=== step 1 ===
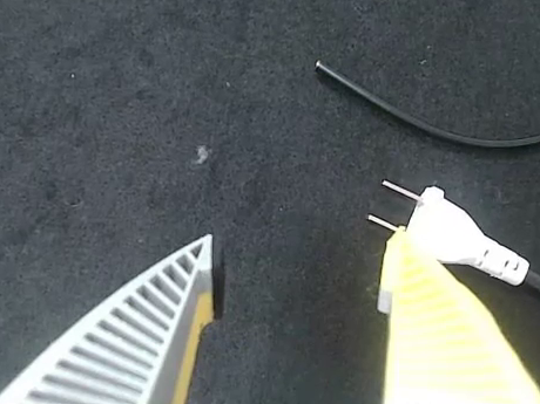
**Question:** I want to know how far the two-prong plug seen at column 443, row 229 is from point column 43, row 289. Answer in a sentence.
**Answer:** I get 5.1 in.

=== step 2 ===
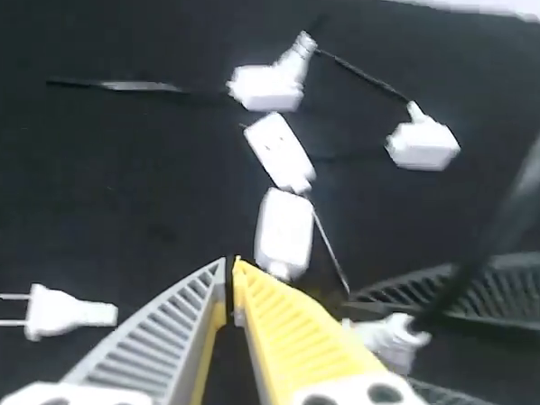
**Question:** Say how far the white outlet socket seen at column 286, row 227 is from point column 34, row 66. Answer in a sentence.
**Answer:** My estimate is 8.3 in.

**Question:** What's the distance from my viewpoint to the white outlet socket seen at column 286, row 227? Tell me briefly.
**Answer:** Close to 10.0 in.

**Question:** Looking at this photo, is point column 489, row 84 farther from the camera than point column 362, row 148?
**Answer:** Yes

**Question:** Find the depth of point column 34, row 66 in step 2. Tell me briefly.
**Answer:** 11.2 in, roughly.

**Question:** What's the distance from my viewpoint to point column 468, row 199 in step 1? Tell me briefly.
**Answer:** Estimated at 7.3 in.

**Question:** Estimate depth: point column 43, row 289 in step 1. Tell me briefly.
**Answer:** Roughly 6.8 in.

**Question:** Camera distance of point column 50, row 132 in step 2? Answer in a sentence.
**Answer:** Its depth is about 10.2 in.

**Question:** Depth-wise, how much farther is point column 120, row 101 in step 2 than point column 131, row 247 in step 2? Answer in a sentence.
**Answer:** Depth difference is 2.2 in.

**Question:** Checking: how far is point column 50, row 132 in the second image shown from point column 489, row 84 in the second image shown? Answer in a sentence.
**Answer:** My estimate is 17.9 in.

